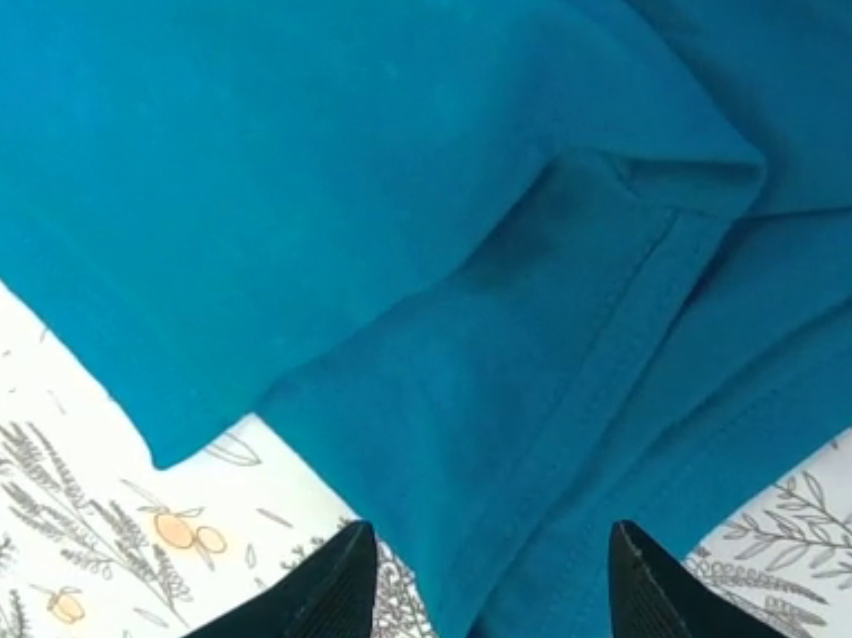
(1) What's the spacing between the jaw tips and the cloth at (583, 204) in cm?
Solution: About 5.8 centimetres straight-line.
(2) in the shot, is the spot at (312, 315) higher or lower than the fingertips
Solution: The spot at (312, 315) is higher in the shot.
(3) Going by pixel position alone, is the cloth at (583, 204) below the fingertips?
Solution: No.
